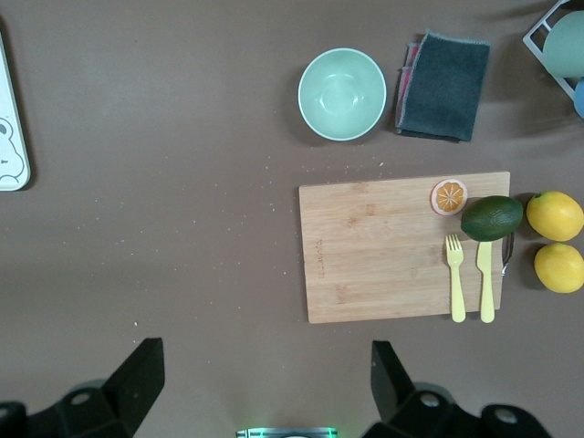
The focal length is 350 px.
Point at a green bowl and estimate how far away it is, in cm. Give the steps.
Pixel: (341, 88)
Edge pixels: (310, 126), (374, 62)
Apparent size = √((374 - 310)² + (126 - 62)²) = 91 px
Physical size ≈ 12.1 cm
Distance from the camera = focal length · physical size / apparent size = 350 · 12.1 / 91 = 46.5 cm
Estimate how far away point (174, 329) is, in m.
0.627
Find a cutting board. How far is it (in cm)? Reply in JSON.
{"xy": [376, 265], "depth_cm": 57.9}
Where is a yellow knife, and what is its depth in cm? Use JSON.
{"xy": [484, 255], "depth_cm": 57.0}
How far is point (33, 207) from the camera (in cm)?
57.5
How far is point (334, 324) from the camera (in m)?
0.621
